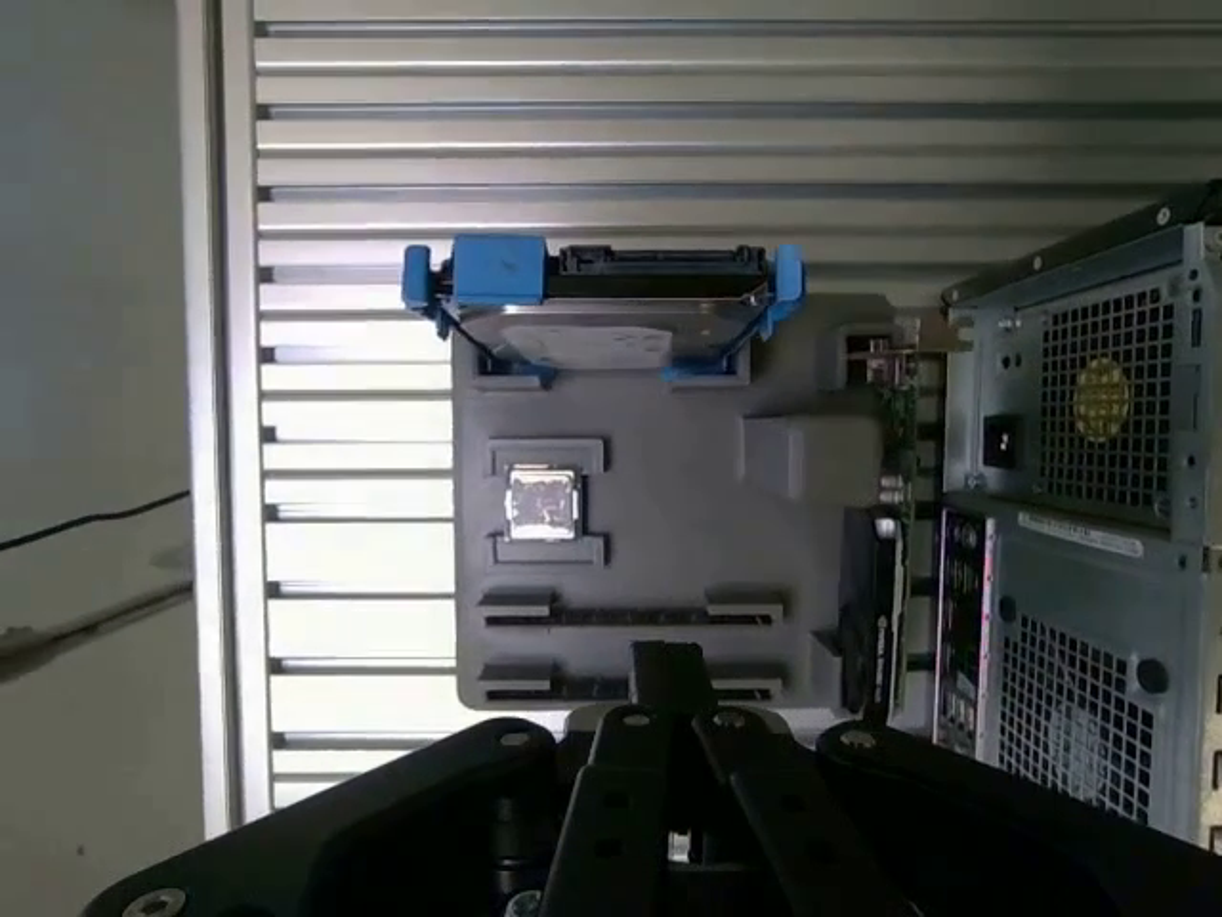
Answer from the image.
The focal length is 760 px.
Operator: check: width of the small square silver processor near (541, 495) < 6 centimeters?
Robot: yes
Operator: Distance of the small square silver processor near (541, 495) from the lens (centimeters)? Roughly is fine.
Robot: It's roughly 36 centimeters from the lens.
